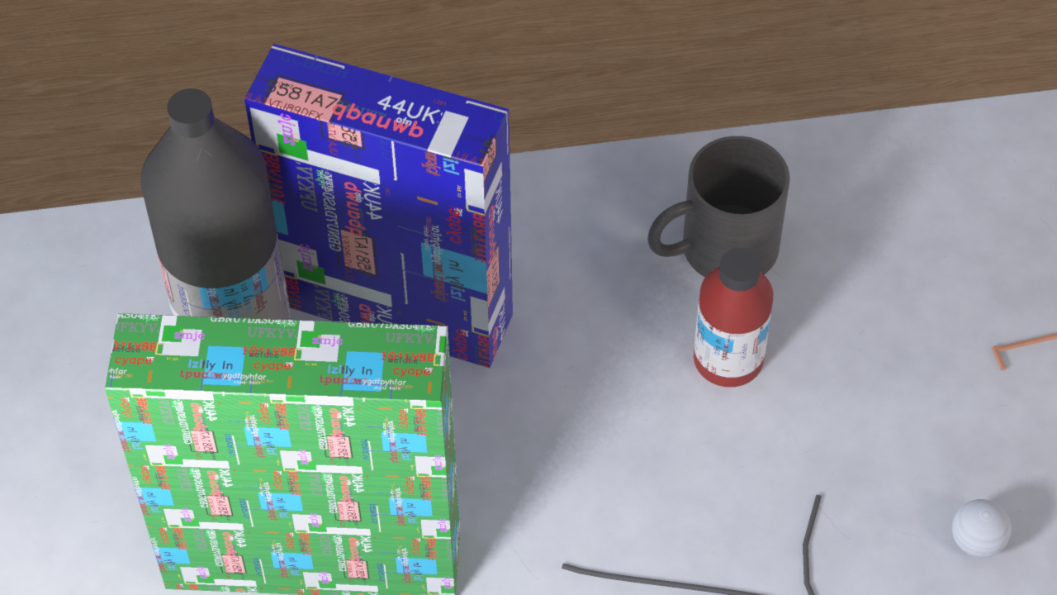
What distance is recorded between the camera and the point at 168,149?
159.1cm

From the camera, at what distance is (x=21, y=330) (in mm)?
1839

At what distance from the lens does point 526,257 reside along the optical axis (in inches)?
73.84

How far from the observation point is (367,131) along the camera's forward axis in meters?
1.612

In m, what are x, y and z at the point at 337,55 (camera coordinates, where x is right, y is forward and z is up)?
(-0.249, 3.047, 0.315)

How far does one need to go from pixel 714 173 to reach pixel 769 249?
0.249 feet

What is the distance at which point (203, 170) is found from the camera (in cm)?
159.0

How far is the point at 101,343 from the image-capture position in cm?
183.3

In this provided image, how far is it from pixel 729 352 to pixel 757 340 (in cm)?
2.3

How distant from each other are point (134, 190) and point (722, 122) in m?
0.749

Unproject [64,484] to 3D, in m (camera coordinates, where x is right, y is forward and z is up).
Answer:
(-0.350, 1.764, -0.141)

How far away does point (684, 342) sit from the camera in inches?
72.08

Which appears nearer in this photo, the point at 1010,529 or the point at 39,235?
the point at 1010,529

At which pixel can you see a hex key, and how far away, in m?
[1017,345], 1.823 m

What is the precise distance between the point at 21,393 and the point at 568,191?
1.529ft

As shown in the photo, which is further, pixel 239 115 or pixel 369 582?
pixel 239 115

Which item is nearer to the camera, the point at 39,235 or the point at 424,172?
the point at 424,172

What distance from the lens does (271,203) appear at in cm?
166.5
